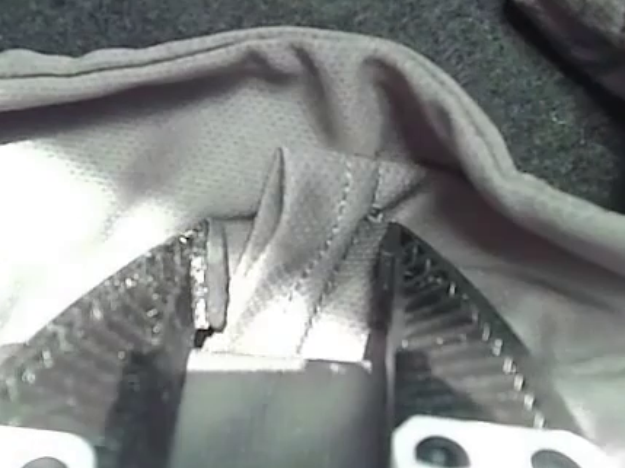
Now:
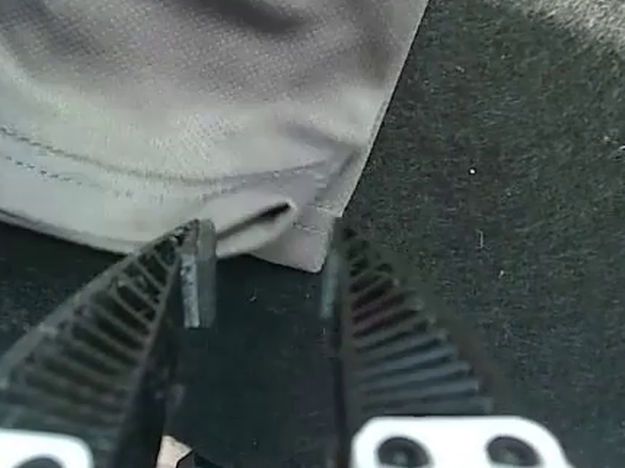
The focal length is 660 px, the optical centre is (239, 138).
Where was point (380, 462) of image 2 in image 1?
on the gripper
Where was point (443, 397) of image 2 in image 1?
on the gripper
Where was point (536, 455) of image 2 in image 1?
on the gripper
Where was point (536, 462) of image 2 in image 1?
on the gripper
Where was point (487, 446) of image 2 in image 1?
on the gripper
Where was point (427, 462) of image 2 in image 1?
on the gripper
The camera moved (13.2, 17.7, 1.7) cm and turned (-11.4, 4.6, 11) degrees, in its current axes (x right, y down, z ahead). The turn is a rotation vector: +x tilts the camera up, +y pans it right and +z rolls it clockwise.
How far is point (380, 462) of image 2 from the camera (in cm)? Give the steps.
In image 1: it moves with the camera, so can't triangulate
Depth ≈ 7.5 cm
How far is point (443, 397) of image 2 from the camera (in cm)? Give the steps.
In image 1: it moves with the camera, so can't triangulate
Depth ≈ 8.8 cm
